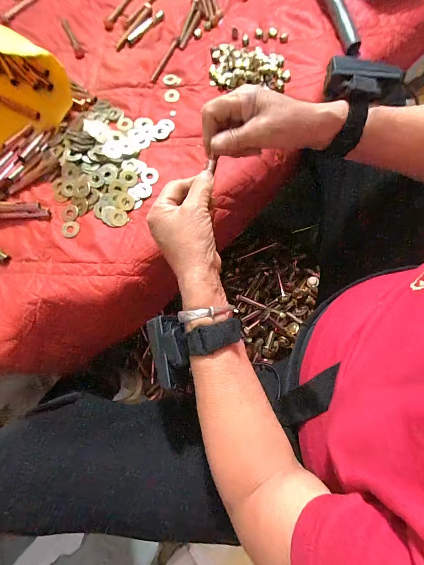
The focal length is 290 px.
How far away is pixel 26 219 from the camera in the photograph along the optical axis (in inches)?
15.69

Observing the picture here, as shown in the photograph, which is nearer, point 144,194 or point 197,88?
point 144,194

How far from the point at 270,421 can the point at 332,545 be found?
95mm

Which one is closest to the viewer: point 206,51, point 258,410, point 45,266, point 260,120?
point 258,410

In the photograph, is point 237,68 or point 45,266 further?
point 237,68

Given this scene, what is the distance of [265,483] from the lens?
0.704ft

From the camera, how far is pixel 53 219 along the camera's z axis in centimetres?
39.9

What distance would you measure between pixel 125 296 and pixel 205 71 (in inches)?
15.01

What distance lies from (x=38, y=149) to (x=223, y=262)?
385mm

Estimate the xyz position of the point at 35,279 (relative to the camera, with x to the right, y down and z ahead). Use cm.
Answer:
(-22.7, -0.4, 36.9)

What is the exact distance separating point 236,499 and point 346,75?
397 mm

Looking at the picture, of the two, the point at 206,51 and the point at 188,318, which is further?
the point at 206,51

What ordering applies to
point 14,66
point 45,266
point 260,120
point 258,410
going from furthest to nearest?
point 14,66 > point 45,266 > point 260,120 > point 258,410

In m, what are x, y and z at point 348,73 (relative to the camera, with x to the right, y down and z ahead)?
(0.136, -0.209, 0.288)

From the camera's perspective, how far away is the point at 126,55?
49.0 cm

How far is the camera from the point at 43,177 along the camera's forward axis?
1.356 feet

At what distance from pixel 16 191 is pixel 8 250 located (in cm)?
9.1

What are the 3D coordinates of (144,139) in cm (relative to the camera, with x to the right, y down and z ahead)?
(-10.1, -21.4, 43.2)

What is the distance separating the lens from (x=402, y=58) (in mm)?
551

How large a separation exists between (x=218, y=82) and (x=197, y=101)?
0.170ft

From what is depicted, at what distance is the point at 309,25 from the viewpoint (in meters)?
0.493

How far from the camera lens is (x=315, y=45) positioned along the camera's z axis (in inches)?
18.96

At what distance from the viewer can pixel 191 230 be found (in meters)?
0.262
